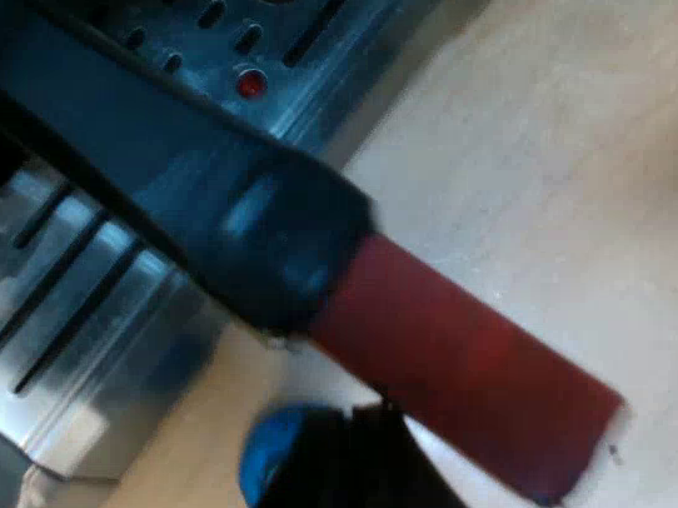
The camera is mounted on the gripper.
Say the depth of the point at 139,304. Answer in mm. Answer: 249 mm
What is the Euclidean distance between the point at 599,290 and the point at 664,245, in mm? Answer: 34 mm
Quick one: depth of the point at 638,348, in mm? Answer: 306 mm
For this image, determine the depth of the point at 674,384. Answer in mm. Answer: 303 mm
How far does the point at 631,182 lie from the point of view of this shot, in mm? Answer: 320 mm
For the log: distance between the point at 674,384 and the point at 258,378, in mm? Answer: 166 mm
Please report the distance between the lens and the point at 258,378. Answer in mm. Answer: 296 mm
